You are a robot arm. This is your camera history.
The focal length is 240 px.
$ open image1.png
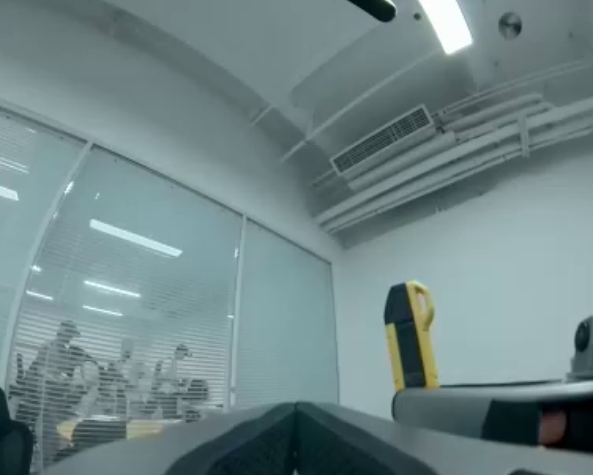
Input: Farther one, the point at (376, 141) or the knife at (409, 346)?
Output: The point at (376, 141)
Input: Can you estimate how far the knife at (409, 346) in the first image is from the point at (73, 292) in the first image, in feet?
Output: 4.0 ft
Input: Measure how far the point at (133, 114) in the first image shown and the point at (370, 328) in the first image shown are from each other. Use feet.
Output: 8.0 ft
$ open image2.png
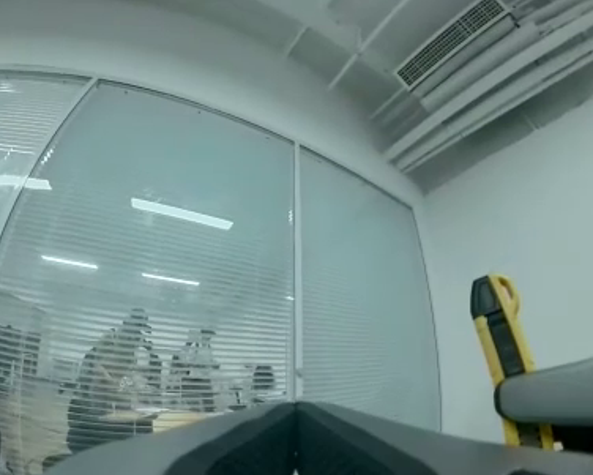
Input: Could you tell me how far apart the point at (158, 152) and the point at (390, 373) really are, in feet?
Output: 4.7 ft
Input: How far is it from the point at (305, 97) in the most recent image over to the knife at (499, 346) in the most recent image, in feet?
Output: 6.2 ft
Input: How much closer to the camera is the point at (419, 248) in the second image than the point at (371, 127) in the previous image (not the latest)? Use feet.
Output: 2.2 ft
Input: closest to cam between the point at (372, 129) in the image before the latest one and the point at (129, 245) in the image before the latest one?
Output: The point at (129, 245) in the image before the latest one
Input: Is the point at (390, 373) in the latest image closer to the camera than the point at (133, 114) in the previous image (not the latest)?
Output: Yes
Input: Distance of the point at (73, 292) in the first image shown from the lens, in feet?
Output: 2.6 ft
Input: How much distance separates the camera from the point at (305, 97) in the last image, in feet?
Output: 5.4 ft
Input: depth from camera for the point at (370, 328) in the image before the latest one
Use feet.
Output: 6.4 ft
